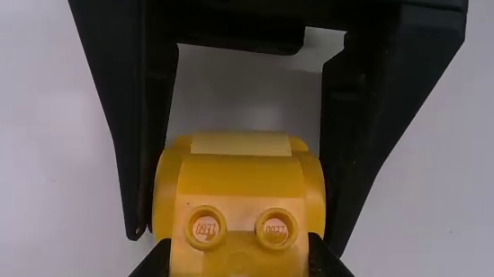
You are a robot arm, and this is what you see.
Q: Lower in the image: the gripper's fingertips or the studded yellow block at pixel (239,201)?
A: The gripper's fingertips.
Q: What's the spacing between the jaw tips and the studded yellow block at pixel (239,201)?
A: About 0.8 in.
